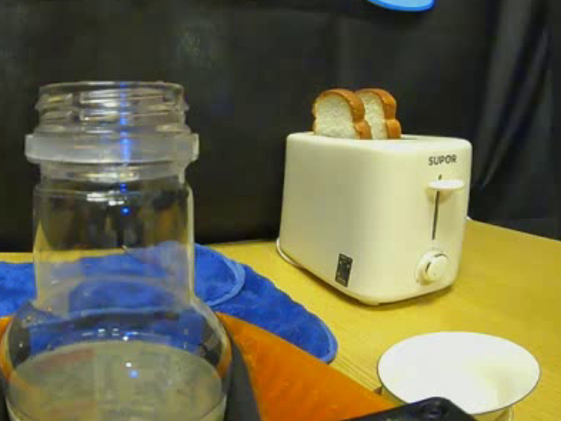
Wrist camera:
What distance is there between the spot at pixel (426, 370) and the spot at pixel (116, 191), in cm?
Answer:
20.1 centimetres.
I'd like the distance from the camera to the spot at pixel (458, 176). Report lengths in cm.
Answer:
39.3 centimetres.
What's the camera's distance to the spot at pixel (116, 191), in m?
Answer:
0.088 metres.
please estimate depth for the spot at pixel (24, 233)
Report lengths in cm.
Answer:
44.4 centimetres.
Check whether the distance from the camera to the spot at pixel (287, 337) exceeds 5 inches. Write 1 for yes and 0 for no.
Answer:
1
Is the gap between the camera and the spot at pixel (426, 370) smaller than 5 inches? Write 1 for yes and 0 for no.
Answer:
0
